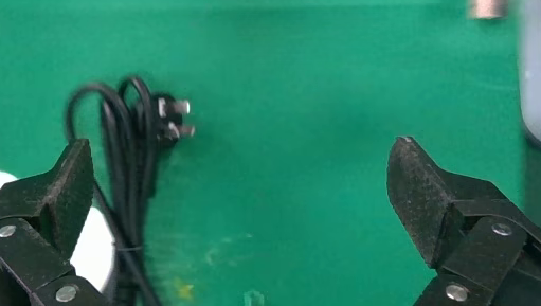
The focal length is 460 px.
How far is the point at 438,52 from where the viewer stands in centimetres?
28.3

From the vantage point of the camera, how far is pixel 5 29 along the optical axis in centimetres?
28.8

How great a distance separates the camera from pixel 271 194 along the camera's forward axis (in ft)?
0.953

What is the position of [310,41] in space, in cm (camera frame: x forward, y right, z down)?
(28.4, 2.4, -6.8)

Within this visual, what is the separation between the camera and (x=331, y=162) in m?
0.289

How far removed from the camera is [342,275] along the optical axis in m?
0.294

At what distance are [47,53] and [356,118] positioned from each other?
0.205 metres

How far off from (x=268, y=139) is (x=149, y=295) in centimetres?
12.0

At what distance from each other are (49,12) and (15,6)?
0.99 inches

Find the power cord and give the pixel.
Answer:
[128, 186]

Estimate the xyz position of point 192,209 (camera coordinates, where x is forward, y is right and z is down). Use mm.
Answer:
(292, -50, 36)

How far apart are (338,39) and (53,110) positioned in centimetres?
18.9

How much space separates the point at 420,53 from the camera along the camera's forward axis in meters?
0.284

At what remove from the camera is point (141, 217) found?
0.278m

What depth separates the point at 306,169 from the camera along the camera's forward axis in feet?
0.951
